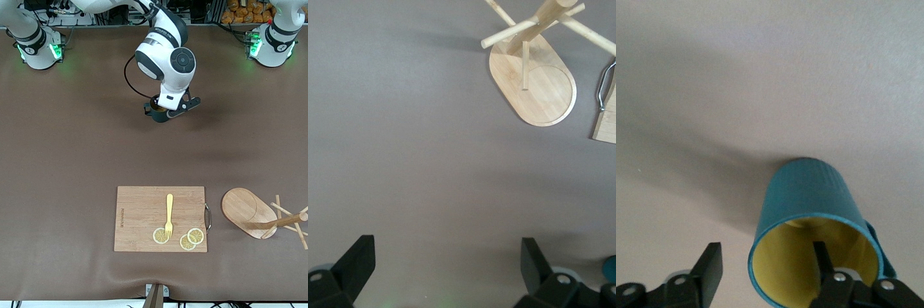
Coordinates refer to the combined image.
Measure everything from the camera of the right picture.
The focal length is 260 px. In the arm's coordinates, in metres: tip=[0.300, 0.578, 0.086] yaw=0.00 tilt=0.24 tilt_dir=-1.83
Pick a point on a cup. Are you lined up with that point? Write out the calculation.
Cup: at (809, 191)
Going straight down, the gripper lands at: (778, 187)
Offset right in the picture ≈ 0.027 m
Offset up in the picture ≈ 0.032 m
Picture right, in the arm's axes = (cos(yaw), sin(yaw)) = (cos(0.00), sin(0.00)) = (1.000, 0.000)
Picture up, in the arm's axes = (-sin(yaw), cos(yaw)) = (0.000, 1.000)
Move = offset right × picture right + offset up × picture up = 0.027 × (1.000, 0.000) + 0.032 × (0.000, 1.000) = (0.027, 0.032) m
Target = tip + move = (0.300, 0.578) + (0.027, 0.032) = (0.327, 0.610) m
Distance to move = √(0.027² + 0.032²) = 0.042 m
Lined up (within 0.02 m)? 0.042 ≥ 0.02, so no
